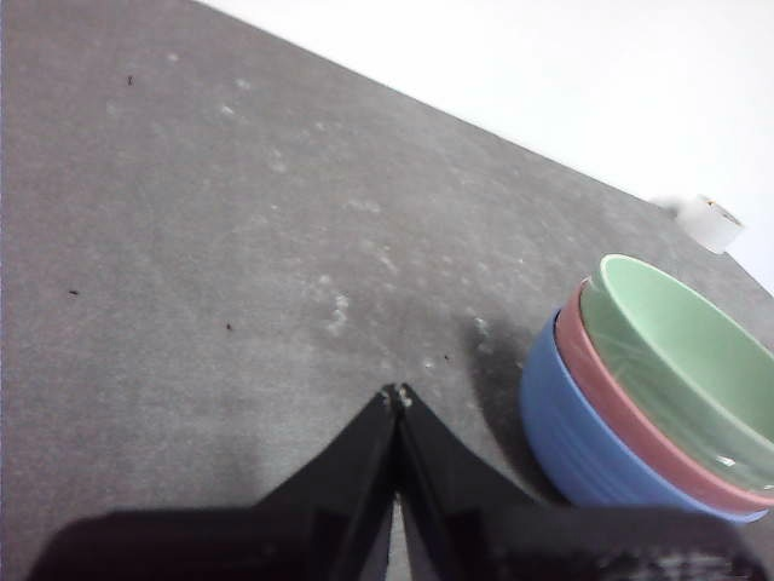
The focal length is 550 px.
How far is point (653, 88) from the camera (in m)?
0.916
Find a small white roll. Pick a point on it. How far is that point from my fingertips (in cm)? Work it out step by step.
Where the fingertips would meet: at (396, 402), depth ~ 13.3 cm
Small white roll: at (712, 220), depth ~ 103.8 cm
Ahead = object depth - fingertip depth = 103.8 - 13.3 = 90.5 cm
Right of the fingertips ~ 59.5 cm
Down from the fingertips ~ -15.9 cm
Distance = sqrt(ahead**2 + right**2 + down**2) = sqrt(90.5**2 + 59.5**2 + (-15.9)**2) = 109.5 cm
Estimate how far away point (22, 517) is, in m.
0.187
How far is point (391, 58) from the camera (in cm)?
78.2
